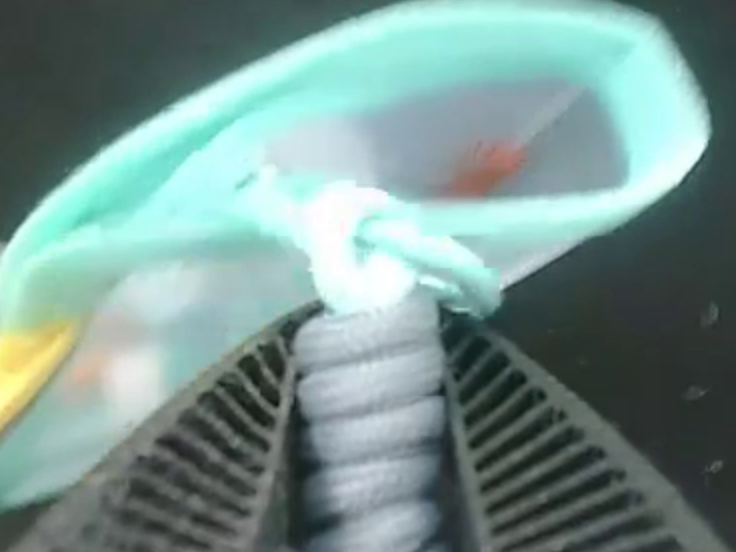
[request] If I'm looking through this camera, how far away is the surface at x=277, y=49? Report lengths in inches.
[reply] About 16.0 in.
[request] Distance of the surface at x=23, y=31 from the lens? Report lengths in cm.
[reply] About 39.3 cm.
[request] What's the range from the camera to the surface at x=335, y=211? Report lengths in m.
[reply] About 0.122 m.
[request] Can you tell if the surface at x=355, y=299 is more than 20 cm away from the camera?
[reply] No.
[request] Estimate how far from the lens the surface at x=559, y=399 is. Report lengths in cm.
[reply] About 10.5 cm.
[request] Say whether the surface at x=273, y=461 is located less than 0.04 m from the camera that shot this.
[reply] No.
